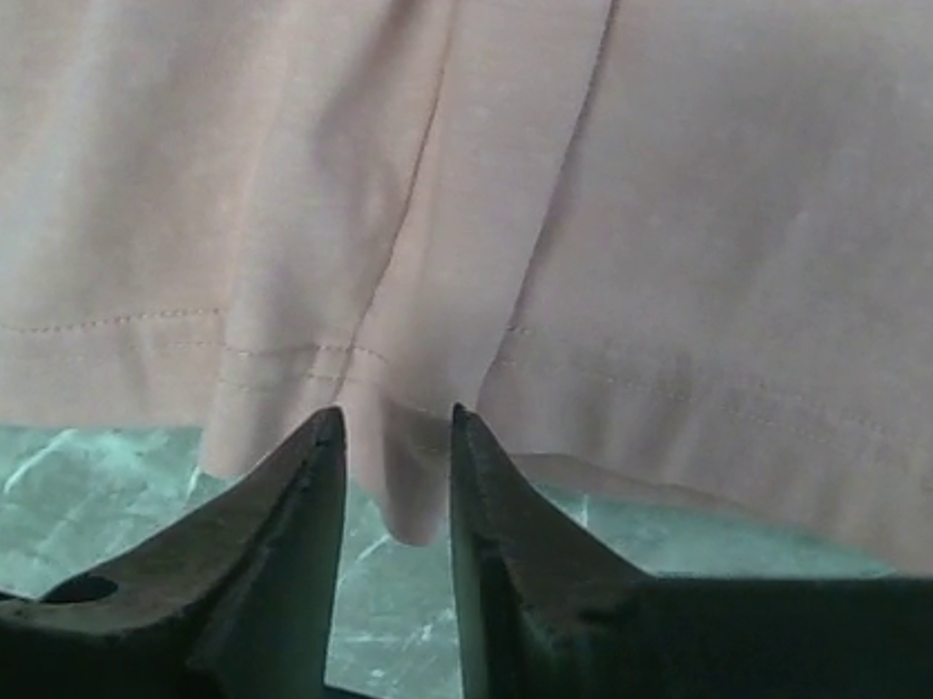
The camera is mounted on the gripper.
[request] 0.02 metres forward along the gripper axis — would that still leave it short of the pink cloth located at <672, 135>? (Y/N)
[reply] Y
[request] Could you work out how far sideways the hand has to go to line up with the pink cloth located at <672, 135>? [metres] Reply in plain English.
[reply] Maybe 0.047 metres right.
